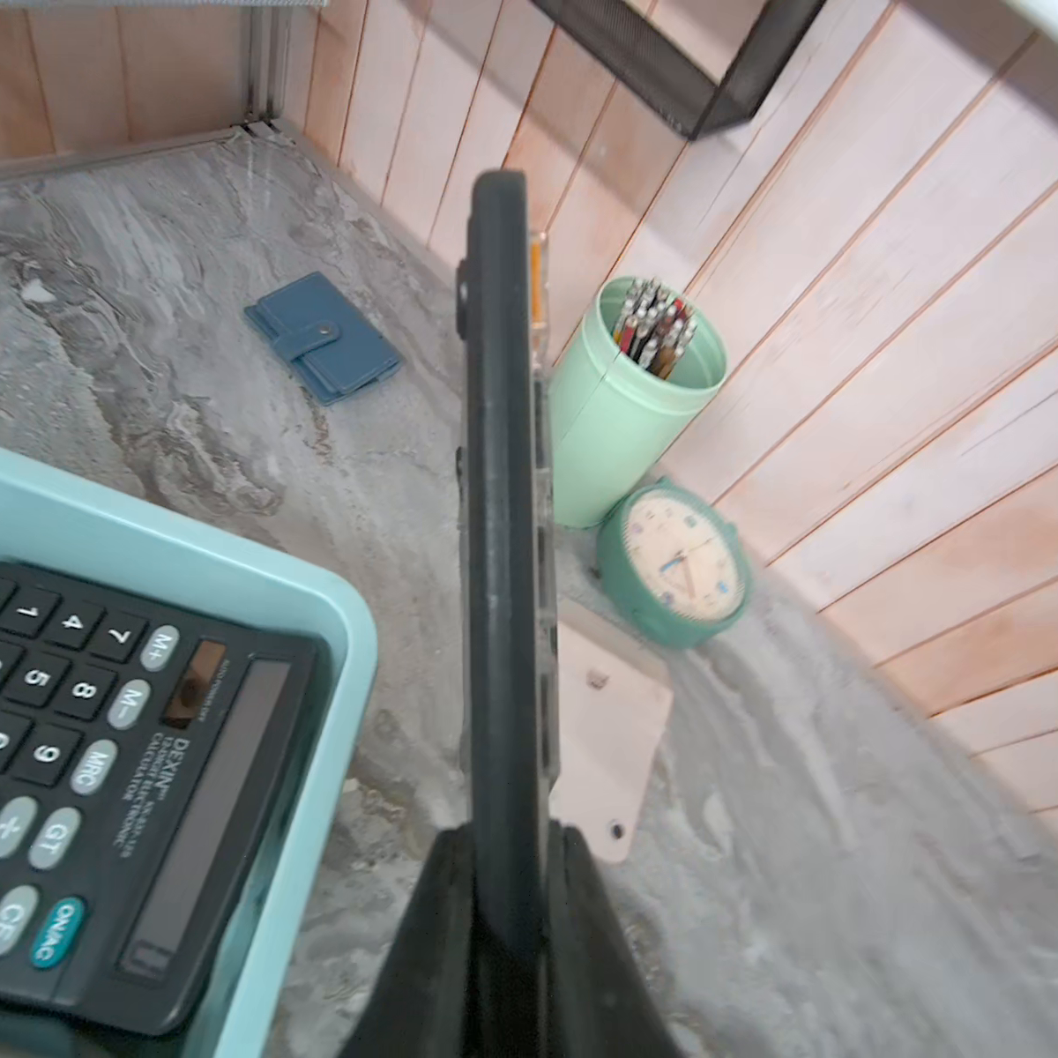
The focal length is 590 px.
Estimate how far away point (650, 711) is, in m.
0.396
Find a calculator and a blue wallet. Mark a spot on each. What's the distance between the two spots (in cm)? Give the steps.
Calculator: at (3, 755), depth ≈ 20.4 cm
Blue wallet: at (309, 321), depth ≈ 48.3 cm
Difference in the image plane ≈ 22.8 cm
Depth difference = 48.3 − 20.4 = 27.9 cm
Distance = √(difference in the image plane² + depth difference²) = √(22.8² + 27.9²) = 36.0 cm
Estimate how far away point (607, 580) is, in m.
0.475
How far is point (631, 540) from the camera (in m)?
0.462
